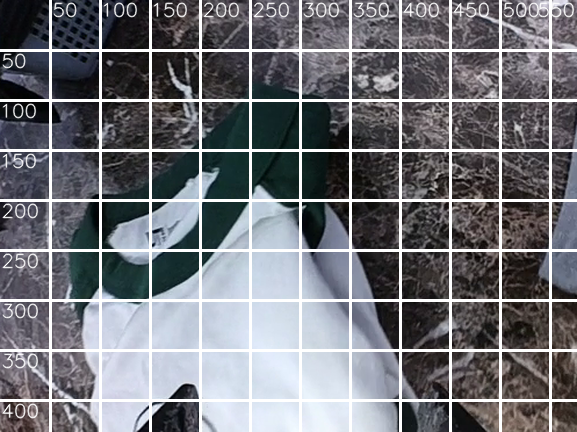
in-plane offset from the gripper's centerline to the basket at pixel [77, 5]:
left by 229 mm, then up by 128 mm
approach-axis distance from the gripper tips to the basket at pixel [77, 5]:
302 mm
